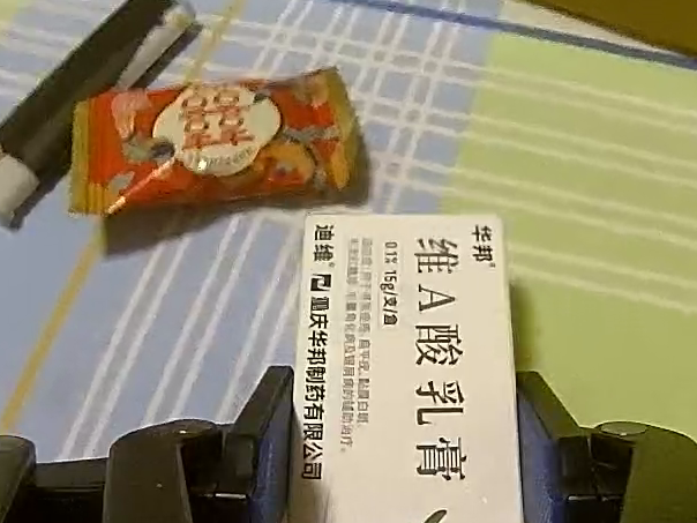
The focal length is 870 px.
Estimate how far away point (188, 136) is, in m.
0.196
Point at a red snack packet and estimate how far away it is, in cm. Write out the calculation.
Pixel: (234, 139)
Endpoints: (73, 152), (358, 131)
Apparent size = sqrt((358 - 73)**2 + (152 - 131)**2) = 286 px
True size ~ 7.0 cm
Depth = focal length * true size / apparent size = 870 * 7.0 / 286 = 21.3 cm
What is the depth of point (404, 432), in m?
0.128
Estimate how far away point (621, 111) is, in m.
0.220
